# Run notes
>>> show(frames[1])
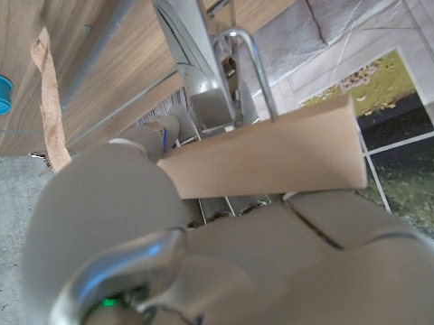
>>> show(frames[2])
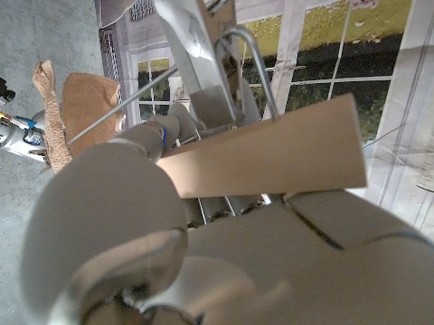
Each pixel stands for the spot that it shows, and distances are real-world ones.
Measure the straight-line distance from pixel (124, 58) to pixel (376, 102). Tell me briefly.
Between pixel (124, 58) and pixel (376, 102), the distance is 75.7 cm.
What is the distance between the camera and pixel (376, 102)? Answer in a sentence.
From where the picture was taken, pixel (376, 102) is about 34.4 cm away.
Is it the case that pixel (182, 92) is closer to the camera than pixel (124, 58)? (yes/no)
yes
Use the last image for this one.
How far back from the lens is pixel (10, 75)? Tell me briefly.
The distance between the lens and pixel (10, 75) is 61.5 cm.
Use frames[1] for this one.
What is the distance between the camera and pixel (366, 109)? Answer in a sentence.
From where the picture was taken, pixel (366, 109) is about 35.5 cm away.
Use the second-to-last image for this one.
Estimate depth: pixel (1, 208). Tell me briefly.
The camera sees pixel (1, 208) at a depth of 57.8 cm.
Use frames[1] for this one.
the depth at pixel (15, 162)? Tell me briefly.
In camera coordinates, pixel (15, 162) has a depth of 63.5 cm.
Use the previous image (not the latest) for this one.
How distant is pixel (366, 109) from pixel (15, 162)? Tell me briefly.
Pixel (15, 162) and pixel (366, 109) are 99.2 cm apart.
